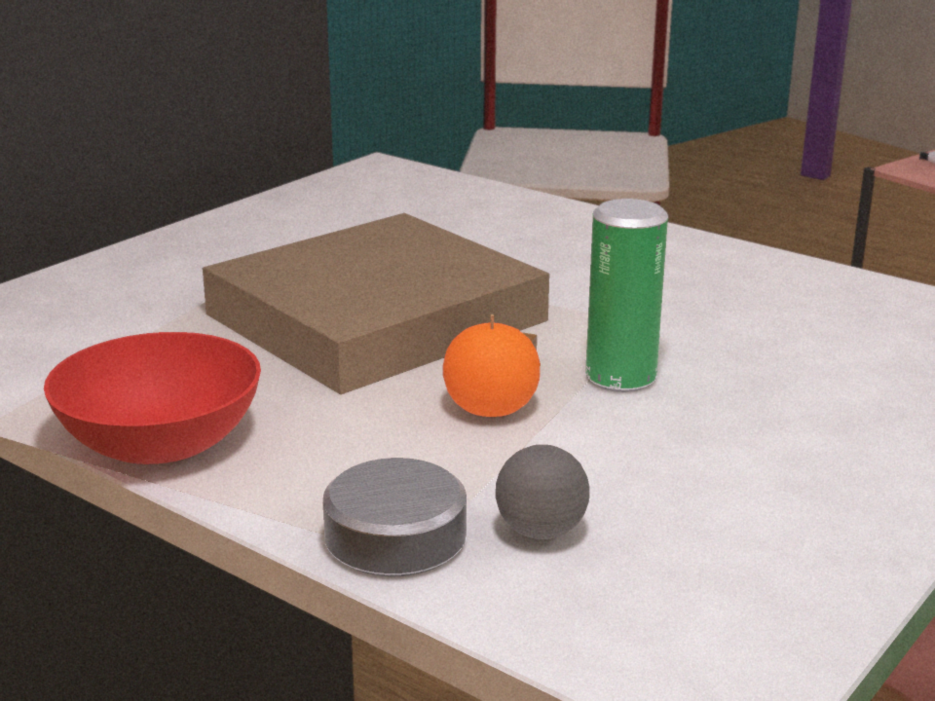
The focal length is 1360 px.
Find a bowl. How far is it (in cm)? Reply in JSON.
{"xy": [154, 394], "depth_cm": 96.2}
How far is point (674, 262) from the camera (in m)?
1.233
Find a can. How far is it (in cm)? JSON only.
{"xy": [394, 516], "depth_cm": 77.6}
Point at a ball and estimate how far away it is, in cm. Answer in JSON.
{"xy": [542, 492], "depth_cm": 78.6}
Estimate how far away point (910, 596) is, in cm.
76.8
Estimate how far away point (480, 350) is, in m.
0.927
